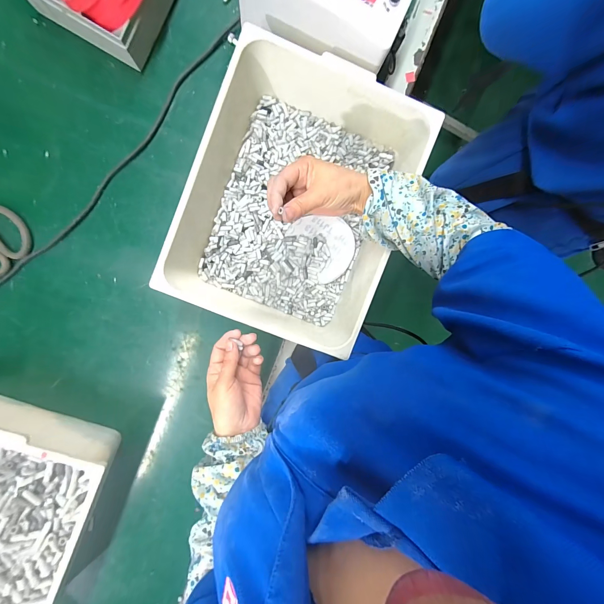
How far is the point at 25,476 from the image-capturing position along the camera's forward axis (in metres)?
0.44

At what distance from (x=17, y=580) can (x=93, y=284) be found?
0.43 m

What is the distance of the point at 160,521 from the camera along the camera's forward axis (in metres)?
0.51

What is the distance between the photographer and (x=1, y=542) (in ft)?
1.35

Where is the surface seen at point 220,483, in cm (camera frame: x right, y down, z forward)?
(-8.8, 19.6, 31.1)

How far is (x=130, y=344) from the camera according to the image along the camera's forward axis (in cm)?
48.3

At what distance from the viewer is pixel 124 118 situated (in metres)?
0.45

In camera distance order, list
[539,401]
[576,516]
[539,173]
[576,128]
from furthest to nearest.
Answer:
[539,173] → [576,128] → [539,401] → [576,516]

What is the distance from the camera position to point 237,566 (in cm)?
21.1

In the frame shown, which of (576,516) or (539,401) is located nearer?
(576,516)

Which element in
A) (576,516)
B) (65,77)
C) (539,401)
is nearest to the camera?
(576,516)

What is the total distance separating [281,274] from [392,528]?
0.38m

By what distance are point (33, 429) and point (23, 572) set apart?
0.653ft

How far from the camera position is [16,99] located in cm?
43.0

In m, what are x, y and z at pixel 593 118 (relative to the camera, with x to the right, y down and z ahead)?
(0.312, -0.196, 0.307)

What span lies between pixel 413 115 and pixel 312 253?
0.764 ft

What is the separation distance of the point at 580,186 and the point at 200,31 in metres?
0.58

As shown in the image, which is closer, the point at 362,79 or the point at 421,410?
the point at 421,410

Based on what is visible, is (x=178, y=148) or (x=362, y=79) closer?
(x=362, y=79)

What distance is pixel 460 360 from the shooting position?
0.800 feet

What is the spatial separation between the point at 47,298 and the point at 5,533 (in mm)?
344

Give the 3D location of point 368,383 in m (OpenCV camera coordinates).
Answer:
(0.058, 0.071, 0.252)

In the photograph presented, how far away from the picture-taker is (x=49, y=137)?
0.44m
